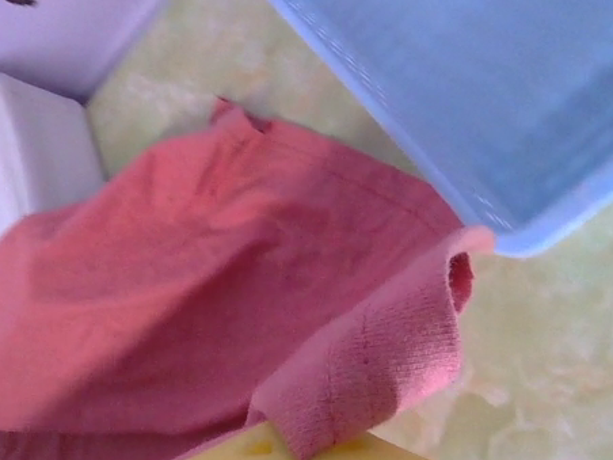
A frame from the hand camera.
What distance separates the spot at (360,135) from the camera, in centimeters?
34.5 cm
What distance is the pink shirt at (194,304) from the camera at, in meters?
0.372 m
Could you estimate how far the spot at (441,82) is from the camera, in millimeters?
318 mm
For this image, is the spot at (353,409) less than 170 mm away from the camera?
Yes
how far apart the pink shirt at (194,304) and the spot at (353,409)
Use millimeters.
305 mm
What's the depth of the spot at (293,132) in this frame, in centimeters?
37.3 cm
